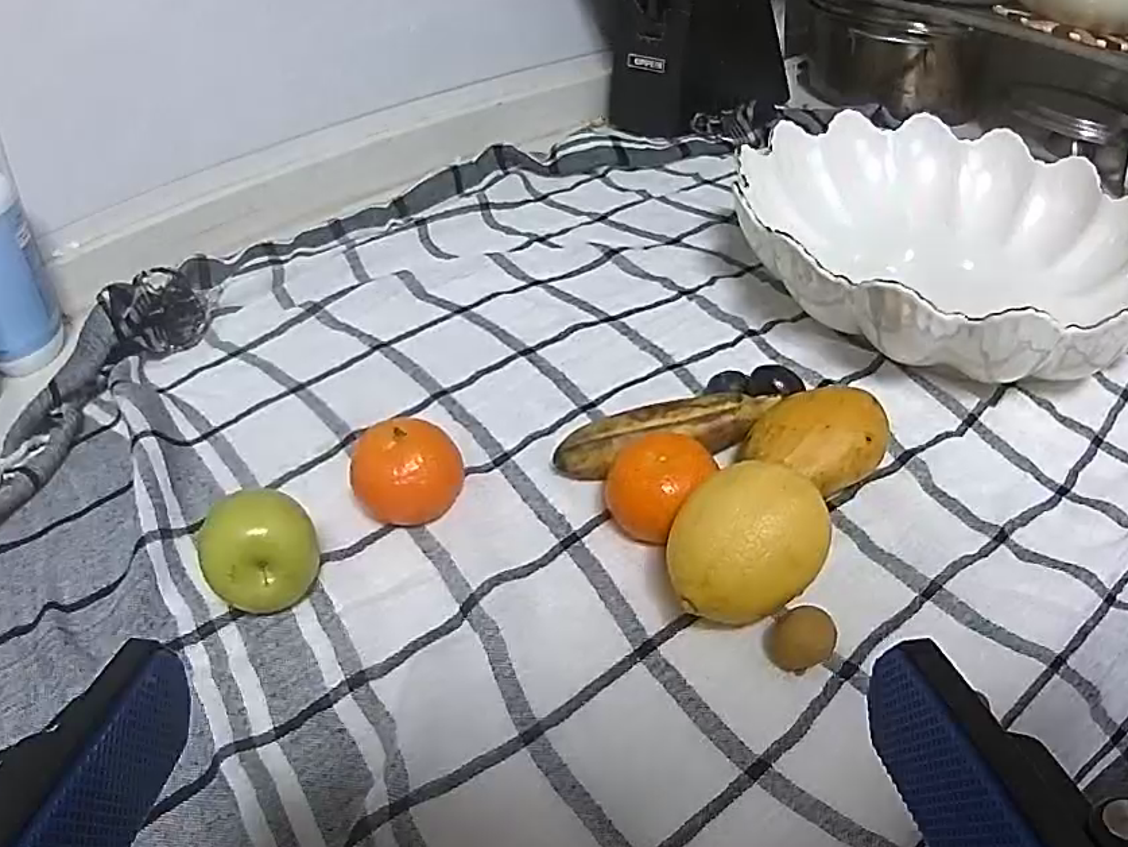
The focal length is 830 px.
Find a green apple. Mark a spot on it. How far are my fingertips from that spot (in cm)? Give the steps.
Where the fingertips would meet: at (526, 625), depth ~ 13.1 cm
Green apple: at (259, 549), depth ~ 29.7 cm
Ahead = object depth - fingertip depth = 29.7 - 13.1 = 16.6 cm
Right of the fingertips ~ -10.1 cm
Down from the fingertips ~ 1.8 cm
Total distance = sqrt(ahead**2 + right**2 + down**2) = sqrt(16.6**2 + (-10.1)**2 + 1.8**2) = 19.5 cm
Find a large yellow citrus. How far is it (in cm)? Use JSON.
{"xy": [748, 542], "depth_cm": 26.9}
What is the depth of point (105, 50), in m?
0.48
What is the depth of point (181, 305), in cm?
48.7
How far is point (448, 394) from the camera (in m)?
0.42
